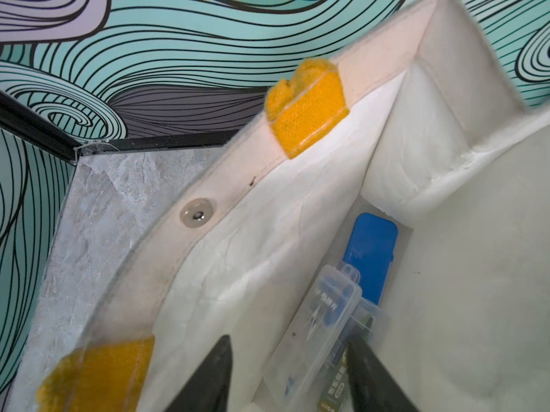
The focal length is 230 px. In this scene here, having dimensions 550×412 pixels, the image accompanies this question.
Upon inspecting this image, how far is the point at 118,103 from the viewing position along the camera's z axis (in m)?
0.35

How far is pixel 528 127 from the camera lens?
0.08 m

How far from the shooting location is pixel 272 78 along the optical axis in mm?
298

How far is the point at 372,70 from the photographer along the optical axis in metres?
0.10

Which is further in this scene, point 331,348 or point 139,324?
point 331,348

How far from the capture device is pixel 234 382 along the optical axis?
191mm

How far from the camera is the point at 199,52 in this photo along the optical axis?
273mm

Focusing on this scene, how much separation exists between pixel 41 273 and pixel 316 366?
1.511ft

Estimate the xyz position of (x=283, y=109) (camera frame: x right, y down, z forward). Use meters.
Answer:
(0.004, -0.037, 0.096)

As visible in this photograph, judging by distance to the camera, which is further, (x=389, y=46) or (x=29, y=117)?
(x=29, y=117)

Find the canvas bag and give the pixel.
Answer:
[499,284]

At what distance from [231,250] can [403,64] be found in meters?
0.13

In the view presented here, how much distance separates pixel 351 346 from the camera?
8.4 cm

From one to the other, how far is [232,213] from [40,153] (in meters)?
0.47

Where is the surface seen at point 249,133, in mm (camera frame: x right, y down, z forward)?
(-10, -28, 98)

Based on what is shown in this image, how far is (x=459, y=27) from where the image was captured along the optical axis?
9.1cm

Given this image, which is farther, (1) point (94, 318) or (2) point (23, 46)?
(2) point (23, 46)

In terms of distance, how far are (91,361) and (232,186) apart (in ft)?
0.26

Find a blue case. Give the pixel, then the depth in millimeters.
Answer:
(371,250), 261 millimeters
